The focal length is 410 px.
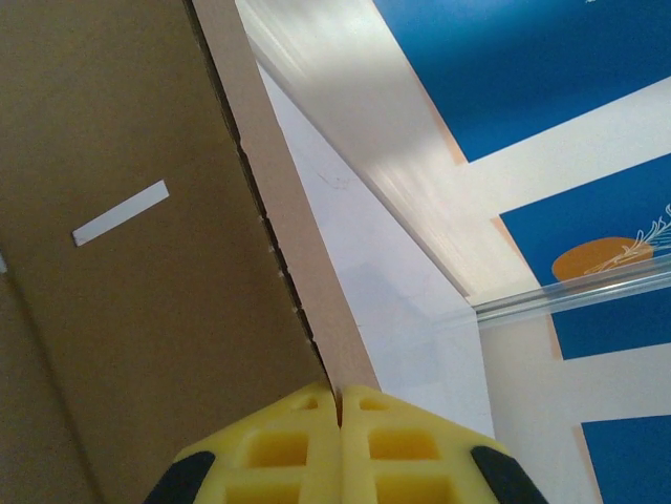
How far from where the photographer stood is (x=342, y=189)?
1.692 ft

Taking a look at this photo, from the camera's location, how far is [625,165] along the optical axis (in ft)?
1.855

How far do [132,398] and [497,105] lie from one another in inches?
19.75

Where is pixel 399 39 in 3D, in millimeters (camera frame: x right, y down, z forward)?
(70, -232, 450)

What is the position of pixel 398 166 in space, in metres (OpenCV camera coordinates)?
(0.090, -0.122, 0.593)

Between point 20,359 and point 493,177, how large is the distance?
1.897ft

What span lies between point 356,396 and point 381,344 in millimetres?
397

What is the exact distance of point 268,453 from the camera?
0.238ft

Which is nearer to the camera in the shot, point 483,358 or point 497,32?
point 497,32

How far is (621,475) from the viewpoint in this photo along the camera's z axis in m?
0.623

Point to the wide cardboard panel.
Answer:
[135,209]

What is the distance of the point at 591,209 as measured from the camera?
25.08 inches

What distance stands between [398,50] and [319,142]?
137 millimetres

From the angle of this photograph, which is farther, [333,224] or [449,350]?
[449,350]

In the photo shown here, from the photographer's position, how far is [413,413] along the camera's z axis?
2.98 inches

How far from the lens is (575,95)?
1.600ft

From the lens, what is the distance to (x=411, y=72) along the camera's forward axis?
1.574 ft

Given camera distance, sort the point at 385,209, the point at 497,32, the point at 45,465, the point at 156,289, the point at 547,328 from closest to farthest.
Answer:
1. the point at 156,289
2. the point at 45,465
3. the point at 497,32
4. the point at 385,209
5. the point at 547,328
